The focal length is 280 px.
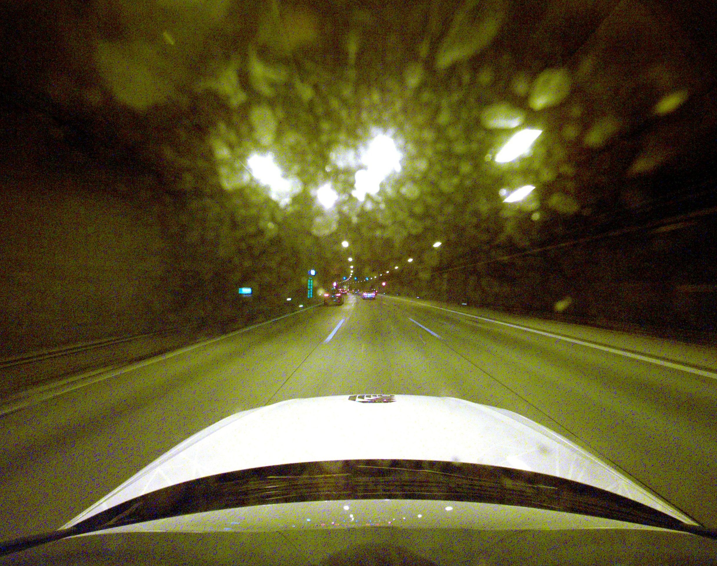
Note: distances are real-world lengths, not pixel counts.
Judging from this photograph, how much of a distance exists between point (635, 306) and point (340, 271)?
50056 mm

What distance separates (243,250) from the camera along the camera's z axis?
14.9m

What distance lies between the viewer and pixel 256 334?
10.1m

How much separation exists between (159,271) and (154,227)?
131 centimetres

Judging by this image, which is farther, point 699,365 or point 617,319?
point 617,319

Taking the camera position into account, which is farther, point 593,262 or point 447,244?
point 447,244

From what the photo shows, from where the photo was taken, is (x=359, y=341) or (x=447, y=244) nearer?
(x=359, y=341)

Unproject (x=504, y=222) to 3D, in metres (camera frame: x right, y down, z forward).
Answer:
(7.41, -3.02, 14.18)

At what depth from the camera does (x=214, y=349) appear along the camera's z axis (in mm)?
7671

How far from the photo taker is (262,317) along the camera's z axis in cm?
1548

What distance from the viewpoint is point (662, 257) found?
9.00 metres

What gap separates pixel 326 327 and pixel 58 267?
7619 millimetres

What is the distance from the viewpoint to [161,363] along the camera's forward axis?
6.26 metres

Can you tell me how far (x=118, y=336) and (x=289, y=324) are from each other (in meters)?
6.25

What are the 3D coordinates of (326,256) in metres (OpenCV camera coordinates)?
(-3.52, -2.89, 31.51)

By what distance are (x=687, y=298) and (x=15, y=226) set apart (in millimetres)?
16461

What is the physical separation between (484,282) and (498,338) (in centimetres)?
1580

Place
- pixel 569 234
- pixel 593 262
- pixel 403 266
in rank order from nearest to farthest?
1. pixel 593 262
2. pixel 569 234
3. pixel 403 266

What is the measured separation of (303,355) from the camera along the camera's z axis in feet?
21.7

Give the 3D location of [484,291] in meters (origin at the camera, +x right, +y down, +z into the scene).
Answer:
(10.23, 0.73, 22.63)

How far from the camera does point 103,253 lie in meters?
7.10

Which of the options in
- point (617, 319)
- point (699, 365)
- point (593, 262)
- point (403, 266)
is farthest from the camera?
point (403, 266)

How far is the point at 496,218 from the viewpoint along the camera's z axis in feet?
44.1
